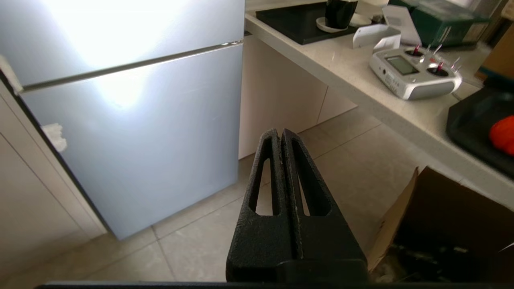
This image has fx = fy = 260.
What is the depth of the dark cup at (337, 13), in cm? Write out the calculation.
Real size ≈ 8.1 cm
Endpoints: (325, 13), (352, 14)
Size in the image = √((352 - 325)² + (14 - 13)²) = 27 px
Distance from the camera = focal length × real size / size in the image = 260 × 8.1 / 27 = 78.0 cm
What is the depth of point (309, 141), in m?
1.681
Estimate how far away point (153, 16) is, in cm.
65.6
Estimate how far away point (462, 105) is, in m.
0.552
